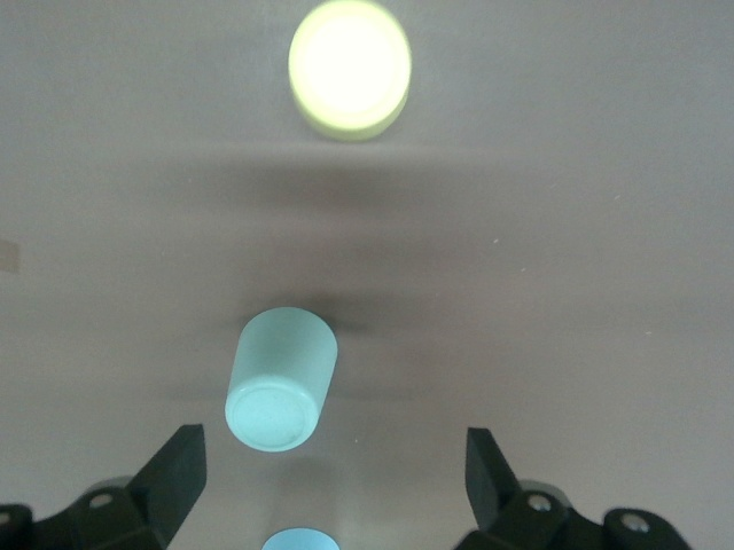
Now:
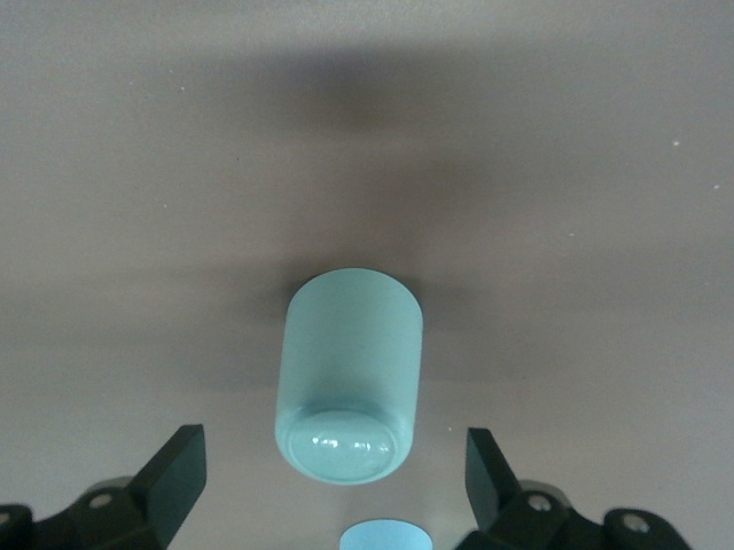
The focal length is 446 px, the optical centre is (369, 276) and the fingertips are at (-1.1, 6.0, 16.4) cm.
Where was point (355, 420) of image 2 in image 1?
[283, 400]
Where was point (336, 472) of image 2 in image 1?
[265, 440]
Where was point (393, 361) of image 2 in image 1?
[312, 366]
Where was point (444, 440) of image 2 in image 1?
[351, 450]
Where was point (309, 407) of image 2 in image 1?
[251, 387]
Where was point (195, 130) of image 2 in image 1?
[193, 207]
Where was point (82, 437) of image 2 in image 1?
[54, 435]
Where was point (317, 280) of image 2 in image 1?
[264, 313]
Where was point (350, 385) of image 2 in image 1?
[283, 374]
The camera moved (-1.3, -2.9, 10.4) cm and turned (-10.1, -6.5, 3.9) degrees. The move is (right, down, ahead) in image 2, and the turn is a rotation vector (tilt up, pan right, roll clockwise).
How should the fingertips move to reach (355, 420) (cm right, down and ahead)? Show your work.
Same point in image 1: (283, 400)
Lens distortion: small
Without the rotation = (283, 400) rotated by (10.1, 6.5, -3.9) degrees = (342, 321)
Parallax in y = 321 − 420 = -99 px
Pixels from centre = 321 − 276 = 45 px
Depth = (focal length × move down − pixels from centre × move ahead) ÷ parallax = (446 × (-2.9) − 45 × 10.4) ÷ (-99) = (-1293.4 − 468) ÷ (-99) = -1761.4 ÷ (-99) = 17.8 cm
Right of the camera = (x − centre x) × depth ÷ focal length = (355 − 369) × 17.8 ÷ 446 = -0.6 cm
Down from the camera = (y − centre y) × depth ÷ focal length = (420 − 276) × 17.8 ÷ 446 = 5.7 cm
Offset = (right, down, depth) − fingertips = (-0.6, 5.7, 17.8) − (-1.1, 6.0, 16.4) = (0.5, -0.3, 1.4) cm
Between the fingers? maybe
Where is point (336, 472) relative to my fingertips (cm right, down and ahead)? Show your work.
Same point in image 1: (265, 440)
Lens distortion: small
Without the rotation = (265, 440) rotated by (10.1, 6.5, -3.9) degrees = (329, 358)
Parallax in y = 358 − 472 = -114 px
Pixels from centre = 358 − 276 = 82 px
Depth = (focal length × move down − pixels from centre × move ahead) ÷ parallax = (446 × (-2.9) − 82 × 10.4) ÷ (-114) = (-1293.4 − 852.8) ÷ (-114) = -2146.2 ÷ (-114) = 18.8 cm
Right of the camera = (x − centre x) × depth ÷ focal length = (336 − 369) × 18.8 ÷ 446 = -1.4 cm
Down from the camera = (y − centre y) × depth ÷ focal length = (472 − 276) × 18.8 ÷ 446 = 8.3 cm
Offset = (right, down, depth) − fingertips = (-1.4, 8.3, 18.8) − (-1.1, 6.0, 16.4) = (-0.3, 2.3, 2.4) cm
Between the fingers? no
